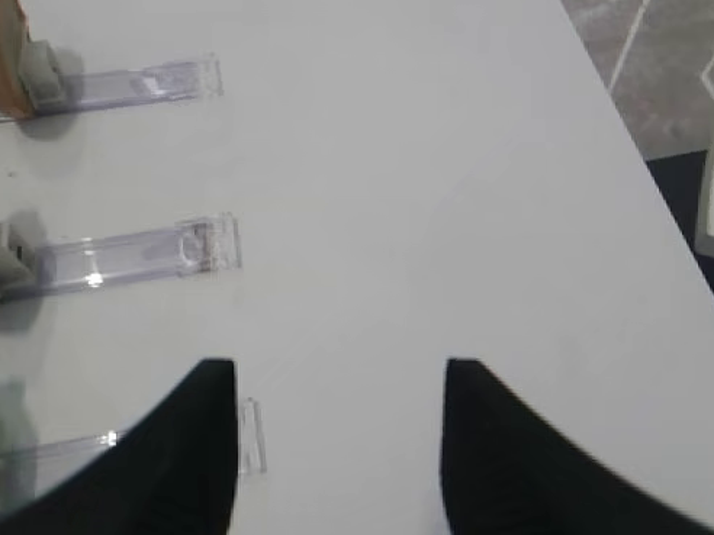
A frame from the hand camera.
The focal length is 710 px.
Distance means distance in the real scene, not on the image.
Question: distance pixel x=459, y=67 and pixel x=58, y=353
Answer: approximately 333 mm

Question: Can you see whether pixel x=431, y=409 or pixel x=459, y=67 is farther from the camera?
Answer: pixel x=459, y=67

Question: Farther one, pixel x=83, y=408 or pixel x=465, y=415?
Answer: pixel x=83, y=408

Question: Estimate the distance from the camera to pixel x=58, y=353.
Answer: approximately 397 mm

Question: Pixel x=386, y=355 vs pixel x=63, y=110: is the first one farther from the camera? Yes or no?
Answer: no

